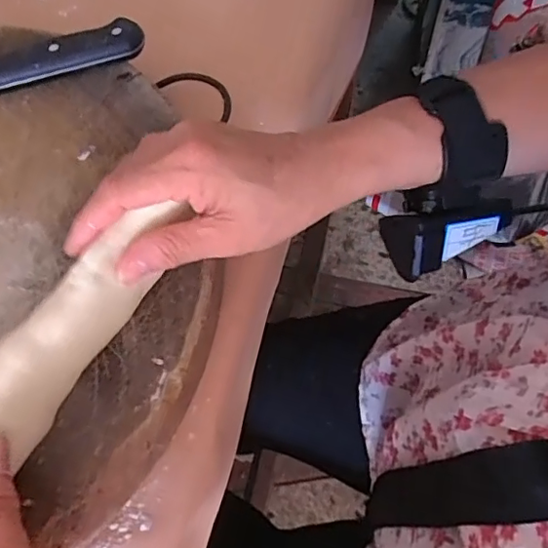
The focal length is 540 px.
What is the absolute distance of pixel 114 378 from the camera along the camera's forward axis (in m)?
0.268

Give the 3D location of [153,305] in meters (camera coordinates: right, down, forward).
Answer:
(-0.062, 0.014, 0.281)

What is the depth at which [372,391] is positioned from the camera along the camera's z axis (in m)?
0.449

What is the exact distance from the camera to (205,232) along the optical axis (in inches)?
9.98

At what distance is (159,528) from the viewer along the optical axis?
28.1cm

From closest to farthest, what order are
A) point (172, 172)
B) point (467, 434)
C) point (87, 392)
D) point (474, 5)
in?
point (172, 172), point (87, 392), point (467, 434), point (474, 5)

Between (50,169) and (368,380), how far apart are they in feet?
0.947

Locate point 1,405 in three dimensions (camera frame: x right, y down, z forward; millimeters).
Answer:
(-110, 51, 224)

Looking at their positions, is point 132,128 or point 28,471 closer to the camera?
point 28,471

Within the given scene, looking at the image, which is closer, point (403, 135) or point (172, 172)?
point (172, 172)

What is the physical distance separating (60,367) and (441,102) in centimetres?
22.5

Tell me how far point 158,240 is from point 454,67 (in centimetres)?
92.6

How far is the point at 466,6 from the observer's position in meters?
0.873

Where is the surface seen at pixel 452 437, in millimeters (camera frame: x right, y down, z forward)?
(93, 83, 303)

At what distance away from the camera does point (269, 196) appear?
0.249m

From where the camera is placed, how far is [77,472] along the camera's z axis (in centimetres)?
25.5

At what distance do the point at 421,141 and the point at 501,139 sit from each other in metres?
0.040

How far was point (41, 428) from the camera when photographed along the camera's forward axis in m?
0.249

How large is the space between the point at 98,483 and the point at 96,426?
0.077 feet

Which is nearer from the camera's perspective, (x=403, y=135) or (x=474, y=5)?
(x=403, y=135)

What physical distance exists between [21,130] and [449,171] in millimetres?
259

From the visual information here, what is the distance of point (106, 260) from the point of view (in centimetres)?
25.1

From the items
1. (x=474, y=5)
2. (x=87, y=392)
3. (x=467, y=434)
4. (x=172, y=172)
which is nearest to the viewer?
(x=172, y=172)
